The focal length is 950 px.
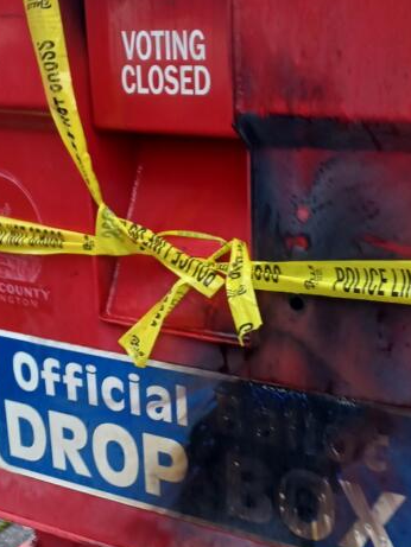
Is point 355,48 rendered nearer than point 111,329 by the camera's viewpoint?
Yes

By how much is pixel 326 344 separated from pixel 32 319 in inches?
29.4

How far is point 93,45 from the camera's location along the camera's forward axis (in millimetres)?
1888

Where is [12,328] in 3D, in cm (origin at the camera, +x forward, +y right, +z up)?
(223, -45, -13)

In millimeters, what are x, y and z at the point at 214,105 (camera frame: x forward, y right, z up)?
(1746, 17, 302)

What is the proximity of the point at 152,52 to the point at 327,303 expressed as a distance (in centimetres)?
57

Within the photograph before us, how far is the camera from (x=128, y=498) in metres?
2.16

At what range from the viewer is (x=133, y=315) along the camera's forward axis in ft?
6.64

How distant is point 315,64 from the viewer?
5.26 feet

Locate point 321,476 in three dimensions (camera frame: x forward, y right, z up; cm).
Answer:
(183, 23, -40)

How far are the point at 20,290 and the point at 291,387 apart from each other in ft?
2.31

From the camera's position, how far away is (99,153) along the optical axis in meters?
1.96

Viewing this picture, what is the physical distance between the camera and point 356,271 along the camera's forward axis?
1674mm

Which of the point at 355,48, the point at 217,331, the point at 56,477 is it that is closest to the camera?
the point at 355,48

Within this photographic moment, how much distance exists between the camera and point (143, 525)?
2.16 meters

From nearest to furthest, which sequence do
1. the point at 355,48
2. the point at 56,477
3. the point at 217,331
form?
the point at 355,48, the point at 217,331, the point at 56,477

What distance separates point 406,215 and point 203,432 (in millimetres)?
664

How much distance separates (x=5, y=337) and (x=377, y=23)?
3.85 ft

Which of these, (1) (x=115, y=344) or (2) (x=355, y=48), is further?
(1) (x=115, y=344)

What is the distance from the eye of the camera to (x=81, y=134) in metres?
1.91

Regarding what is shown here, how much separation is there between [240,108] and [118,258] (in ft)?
1.69

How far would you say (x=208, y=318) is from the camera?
1.92 meters

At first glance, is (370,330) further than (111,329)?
No
